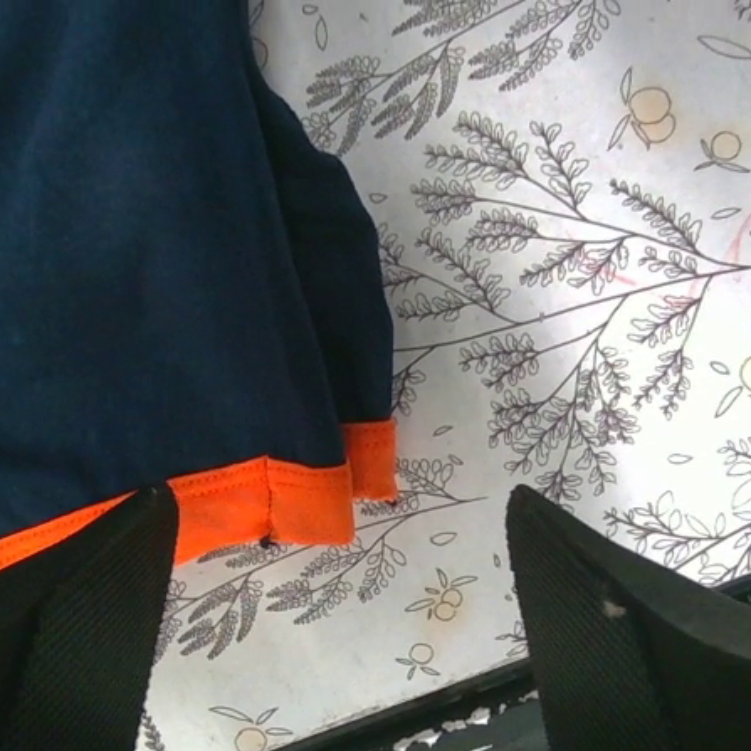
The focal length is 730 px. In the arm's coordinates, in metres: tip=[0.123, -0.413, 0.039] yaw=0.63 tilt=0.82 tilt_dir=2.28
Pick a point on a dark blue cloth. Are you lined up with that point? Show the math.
Dark blue cloth: at (41, 303)
Where the gripper would land if it went straight down: (351, 489)
Gap right in the image ~ -0.074 m
Gap up in the image ~ 0.043 m
Image right, in the arm's axes = (cos(yaw), sin(yaw)) = (cos(0.63), sin(0.63)) = (0.808, 0.589)
Image up, in the arm's axes = (-sin(yaw), cos(yaw)) = (-0.589, 0.808)
Move = gap right * image right + gap up * image up = -0.074 * (0.808, 0.589) + 0.043 * (-0.589, 0.808) = (-0.085, -0.009) m
Target = tip + move = (0.123, -0.413) + (-0.085, -0.009) = (0.038, -0.422) m
Length of the move = sqrt((-0.085)**2 + (-0.009)**2) = 0.085 m
Lined up (within 0.02 m)? 0.085 >= 0.02, so no
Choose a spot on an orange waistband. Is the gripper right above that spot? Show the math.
Orange waistband: at (264, 496)
Where the gripper would land if it went straight down: (351, 489)
Gap right in the image ~ -0.020 m
Gap up in the image ~ -0.002 m
Image right, in the arm's axes = (cos(yaw), sin(yaw)) = (cos(0.63), sin(0.63)) = (0.808, 0.589)
Image up, in the arm's axes = (-sin(yaw), cos(yaw)) = (-0.589, 0.808)
Move = gap right * image right + gap up * image up = -0.020 * (0.808, 0.589) + (-0.002) * (-0.589, 0.808) = (-0.015, -0.013) m
Target = tip + move = (0.123, -0.413) + (-0.015, -0.013) = (0.108, -0.426) m
Length of the move = sqrt((-0.015)**2 + (-0.013)**2) = 0.01985 m
Lined up (within 0.02 m)? 0.01985 < 0.02, so yes
